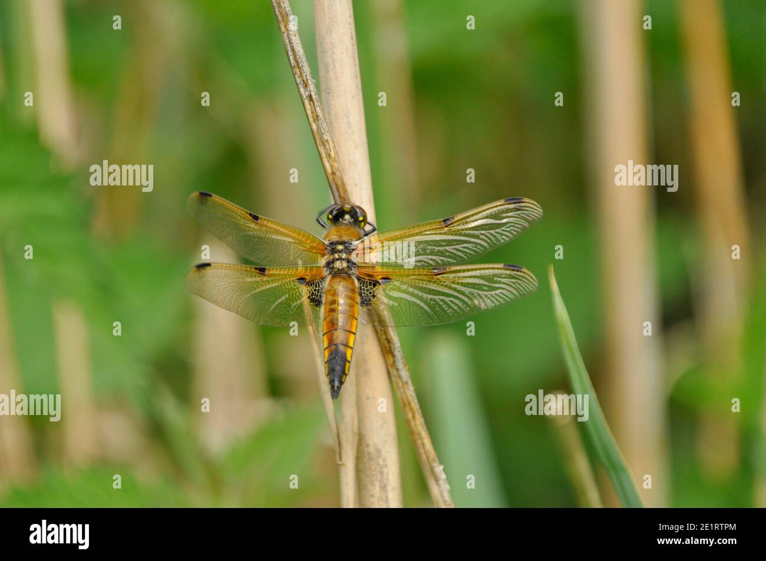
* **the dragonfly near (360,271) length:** 8 centimetres
